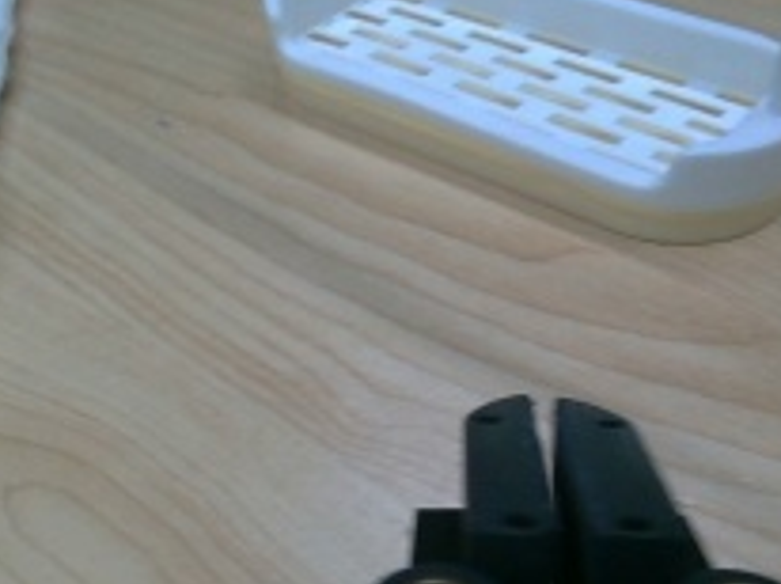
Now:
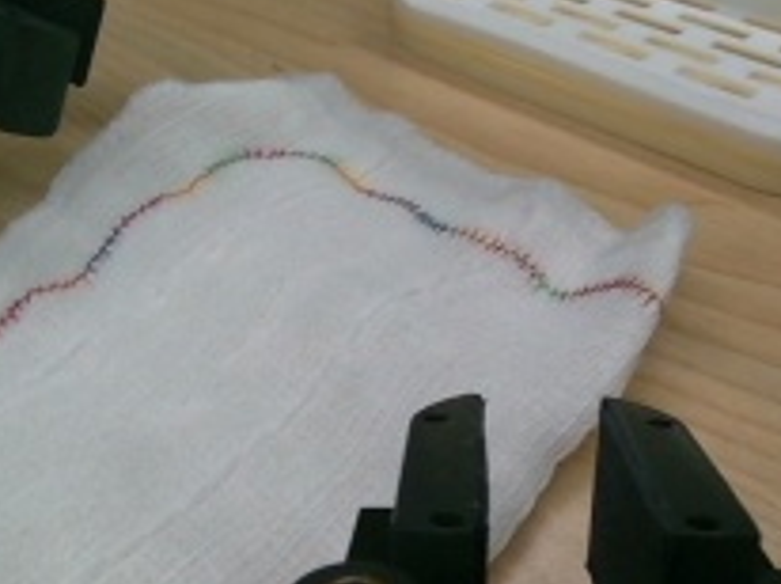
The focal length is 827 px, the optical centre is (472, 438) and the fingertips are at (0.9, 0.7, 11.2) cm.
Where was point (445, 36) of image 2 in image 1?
[327, 89]
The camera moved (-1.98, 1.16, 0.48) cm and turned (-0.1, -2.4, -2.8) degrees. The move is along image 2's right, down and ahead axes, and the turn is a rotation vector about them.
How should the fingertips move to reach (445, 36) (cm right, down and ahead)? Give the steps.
Same point in image 1: (327, 89)
Lens distortion: small
With the camera's turn undone = (327, 89) rotated by (0.1, 2.4, 2.8) degrees = (379, 84)
Parallax in x = 379 − 445 = -66 px
Pixels from centre = 379 − 472 = -93 px
Depth = (focal length × move right − pixels from centre × move ahead) ÷ parallax = (827 × (-1.98) − (-93) × 0.48) ÷ (-66) = (-1637.46 − (-44.64)) ÷ (-66) = -1592.82 ÷ (-66) = 24.1 cm
Right of the camera = (x − centre x) × depth ÷ focal length = (445 − 472) × 24.1 ÷ 827 = -0.8 cm
Down from the camera = (y − centre y) × depth ÷ focal length = (36 − 438) × 24.1 ÷ 827 = -11.7 cm
Offset = (right, down, depth) − fingertips = (-0.8, -11.7, 24.1) − (0.9, 0.7, 11.2) = (-1.7, -12.4, 12.9) cm
Is that point where the fingertips would close? no
